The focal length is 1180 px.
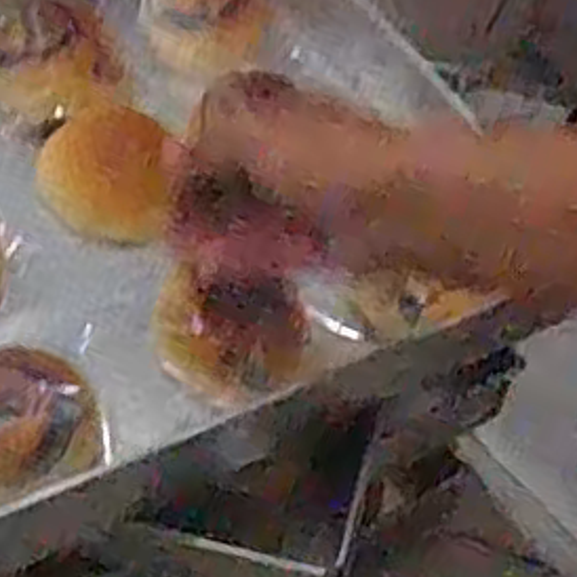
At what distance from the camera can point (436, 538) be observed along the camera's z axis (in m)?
0.862

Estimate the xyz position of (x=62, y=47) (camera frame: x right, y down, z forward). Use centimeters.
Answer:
(-14.1, -15.0, 74.1)

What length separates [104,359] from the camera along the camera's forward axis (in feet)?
2.095

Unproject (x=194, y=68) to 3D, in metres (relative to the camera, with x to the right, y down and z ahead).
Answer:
(-0.061, -0.142, 0.775)

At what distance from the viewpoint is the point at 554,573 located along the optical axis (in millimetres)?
855

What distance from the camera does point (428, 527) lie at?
2.829 ft

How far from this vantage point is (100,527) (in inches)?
32.06

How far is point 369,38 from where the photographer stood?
76.5 cm

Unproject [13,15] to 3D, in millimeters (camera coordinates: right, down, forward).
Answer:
(-171, -169, 740)

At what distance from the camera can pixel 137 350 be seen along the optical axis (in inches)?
25.49

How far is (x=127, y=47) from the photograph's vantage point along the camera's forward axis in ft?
2.539

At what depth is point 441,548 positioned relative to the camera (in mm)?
859
